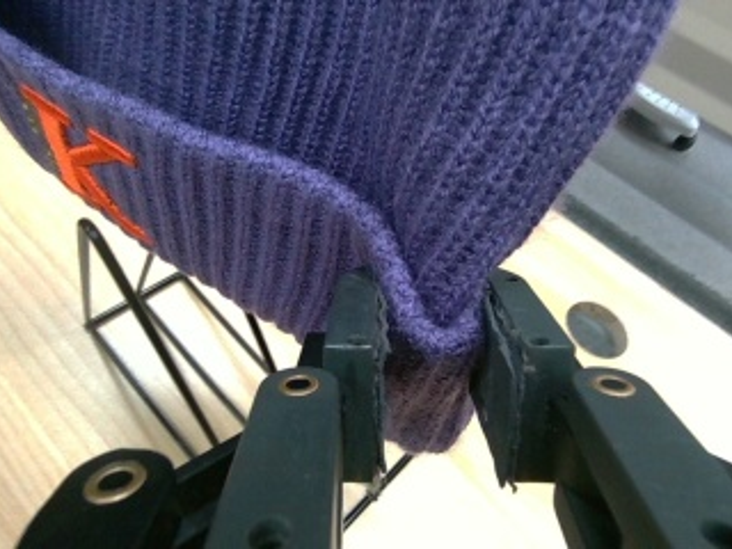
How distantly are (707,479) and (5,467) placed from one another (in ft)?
1.016

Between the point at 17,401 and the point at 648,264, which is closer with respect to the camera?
the point at 17,401

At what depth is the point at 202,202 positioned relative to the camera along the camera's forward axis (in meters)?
0.130

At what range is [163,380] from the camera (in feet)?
0.967

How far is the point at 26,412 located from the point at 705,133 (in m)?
2.022

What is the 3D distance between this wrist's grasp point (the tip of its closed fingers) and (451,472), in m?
0.210

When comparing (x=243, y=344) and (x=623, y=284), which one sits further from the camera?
(x=623, y=284)

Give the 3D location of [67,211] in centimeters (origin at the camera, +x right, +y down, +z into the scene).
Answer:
(-21.0, -4.4, 35.7)

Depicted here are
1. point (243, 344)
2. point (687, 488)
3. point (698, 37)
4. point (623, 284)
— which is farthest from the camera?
point (698, 37)

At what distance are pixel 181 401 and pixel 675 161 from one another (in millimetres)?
1707

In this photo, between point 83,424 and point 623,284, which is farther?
point 623,284

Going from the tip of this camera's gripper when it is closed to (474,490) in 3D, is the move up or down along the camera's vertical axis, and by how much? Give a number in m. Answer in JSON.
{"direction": "down", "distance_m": 0.118}

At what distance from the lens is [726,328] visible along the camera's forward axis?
115.4 cm

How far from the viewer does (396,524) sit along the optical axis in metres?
0.267

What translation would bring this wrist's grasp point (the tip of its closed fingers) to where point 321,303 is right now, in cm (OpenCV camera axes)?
(-2.6, 0.2, 2.7)

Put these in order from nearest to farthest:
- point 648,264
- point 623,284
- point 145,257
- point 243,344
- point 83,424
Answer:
point 83,424 → point 243,344 → point 145,257 → point 623,284 → point 648,264

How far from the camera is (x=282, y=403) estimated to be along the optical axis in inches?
2.48

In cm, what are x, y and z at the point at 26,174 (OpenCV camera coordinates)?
(-24.7, -7.3, 37.0)

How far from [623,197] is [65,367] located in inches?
56.61

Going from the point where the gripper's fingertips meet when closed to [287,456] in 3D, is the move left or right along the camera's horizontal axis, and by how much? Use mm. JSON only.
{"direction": "left", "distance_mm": 22}

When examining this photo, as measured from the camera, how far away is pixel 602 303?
38.3 centimetres

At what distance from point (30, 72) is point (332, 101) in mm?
76

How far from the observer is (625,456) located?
0.052 m

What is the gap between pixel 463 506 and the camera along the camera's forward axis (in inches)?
10.92

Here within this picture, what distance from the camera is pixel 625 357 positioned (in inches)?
13.98

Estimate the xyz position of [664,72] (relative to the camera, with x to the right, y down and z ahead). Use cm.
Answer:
(69.7, -47.3, 112.4)

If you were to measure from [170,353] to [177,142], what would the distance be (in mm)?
217
